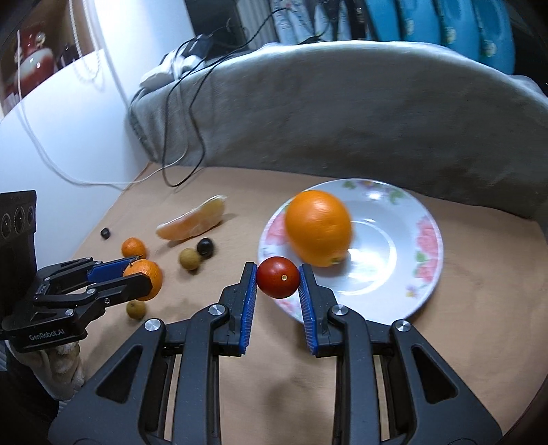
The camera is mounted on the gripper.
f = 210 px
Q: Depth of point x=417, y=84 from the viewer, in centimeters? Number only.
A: 14.3
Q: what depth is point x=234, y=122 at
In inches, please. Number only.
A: 11.7
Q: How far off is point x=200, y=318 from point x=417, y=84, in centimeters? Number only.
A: 25.8
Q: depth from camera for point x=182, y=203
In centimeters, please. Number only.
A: 34.1
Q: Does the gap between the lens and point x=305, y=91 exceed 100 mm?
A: Yep.
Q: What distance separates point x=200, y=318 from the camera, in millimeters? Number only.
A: 72
